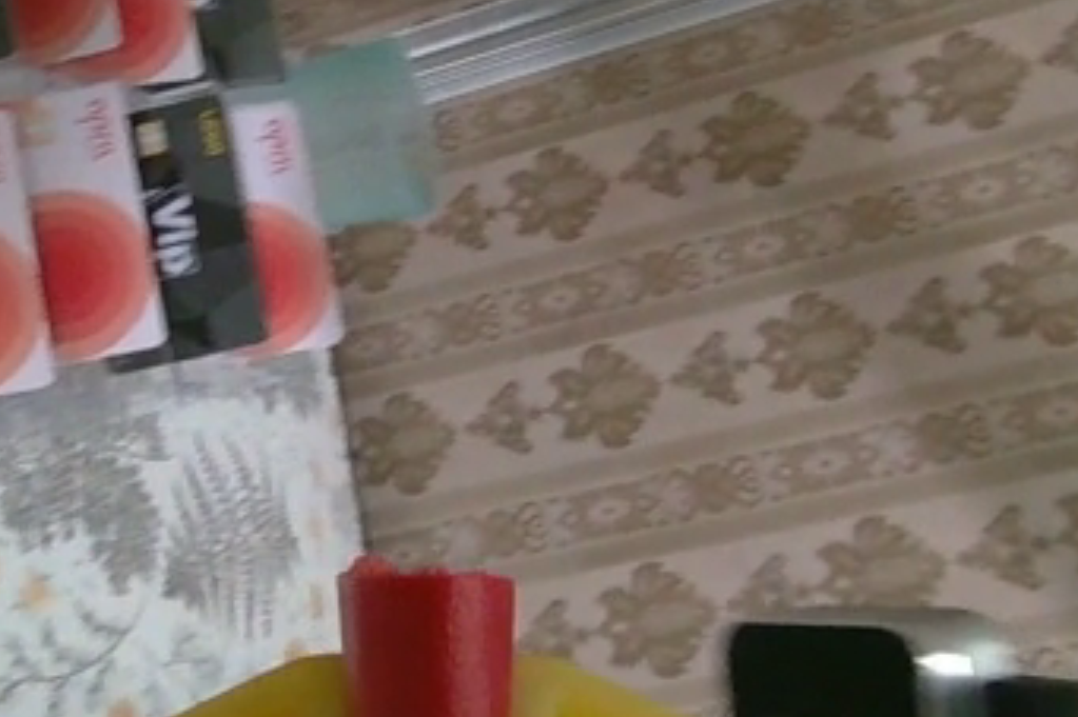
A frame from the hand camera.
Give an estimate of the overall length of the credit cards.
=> 8.7 centimetres, roughly.
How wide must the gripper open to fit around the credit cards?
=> 3.2 centimetres or so.
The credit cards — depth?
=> Approximately 38.6 centimetres.
